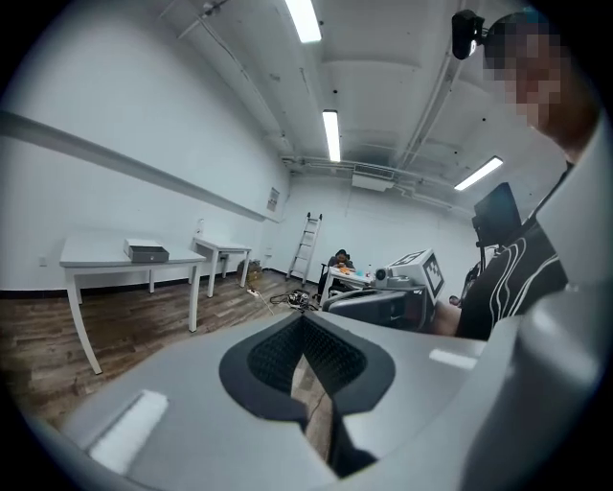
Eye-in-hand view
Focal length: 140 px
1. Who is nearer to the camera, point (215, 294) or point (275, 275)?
point (215, 294)
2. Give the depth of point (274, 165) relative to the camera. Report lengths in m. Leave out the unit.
3.12
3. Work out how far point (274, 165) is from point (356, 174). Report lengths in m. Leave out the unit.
1.91
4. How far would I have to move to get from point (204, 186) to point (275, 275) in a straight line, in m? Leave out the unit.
2.65
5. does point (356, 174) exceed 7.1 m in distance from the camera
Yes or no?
No.
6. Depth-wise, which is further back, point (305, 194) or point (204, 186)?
point (305, 194)
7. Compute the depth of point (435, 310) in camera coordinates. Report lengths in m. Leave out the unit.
0.15
